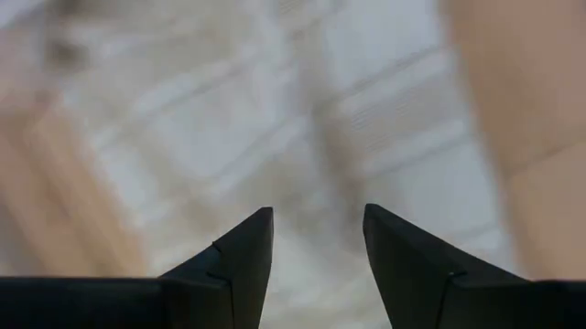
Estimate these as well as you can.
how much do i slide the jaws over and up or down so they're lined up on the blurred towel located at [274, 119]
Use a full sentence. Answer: Aligning the claw with the blurred towel located at [274, 119] in the gripper's own frame takes 0.022 meters left and 0.026 meters up.
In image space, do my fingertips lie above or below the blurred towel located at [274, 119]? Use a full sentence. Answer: The fingertips appear below the blurred towel located at [274, 119] in the image.
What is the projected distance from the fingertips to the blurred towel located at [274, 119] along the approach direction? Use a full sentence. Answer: The blurred towel located at [274, 119] lies ahead of the gripper tips, along the gripper axis, by 0.060 meters.
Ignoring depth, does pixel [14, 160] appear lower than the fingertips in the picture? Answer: No.
